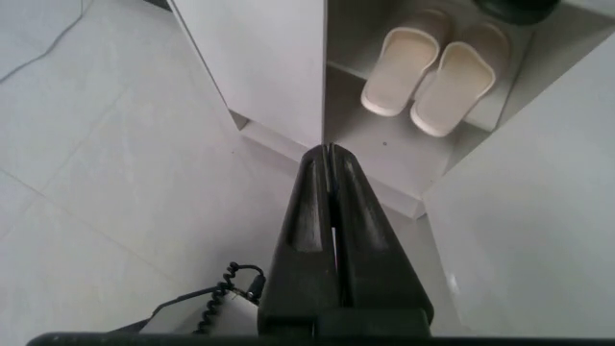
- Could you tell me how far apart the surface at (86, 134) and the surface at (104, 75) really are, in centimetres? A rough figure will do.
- Around 17 centimetres.
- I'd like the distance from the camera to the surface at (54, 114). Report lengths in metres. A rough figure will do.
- Its depth is about 0.79 metres.
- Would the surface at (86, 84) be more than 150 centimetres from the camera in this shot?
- No.
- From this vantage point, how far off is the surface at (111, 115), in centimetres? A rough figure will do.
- 76 centimetres.
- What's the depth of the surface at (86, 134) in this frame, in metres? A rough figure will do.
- The depth is 0.75 metres.
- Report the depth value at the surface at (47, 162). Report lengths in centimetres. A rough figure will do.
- It's roughly 74 centimetres from the lens.
